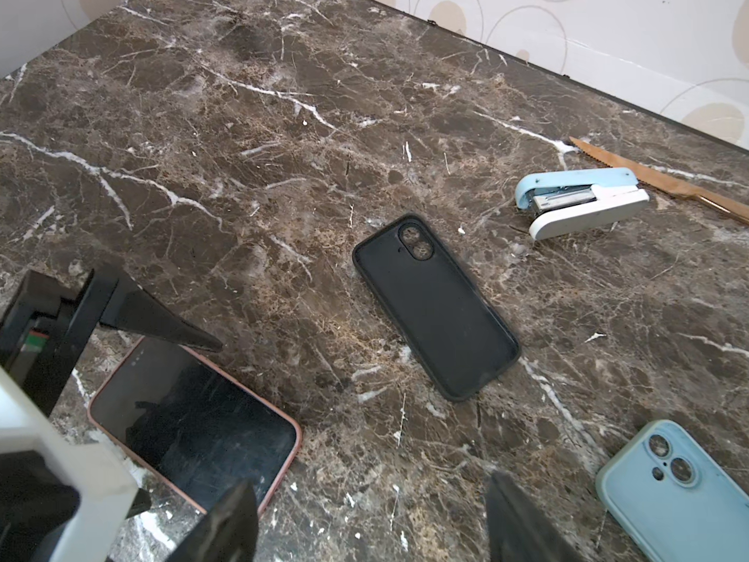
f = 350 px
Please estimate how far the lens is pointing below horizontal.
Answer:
62°
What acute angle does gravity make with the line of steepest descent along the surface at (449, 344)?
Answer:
89°
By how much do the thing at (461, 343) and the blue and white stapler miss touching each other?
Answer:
0.065 m
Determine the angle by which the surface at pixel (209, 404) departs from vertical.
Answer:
89°
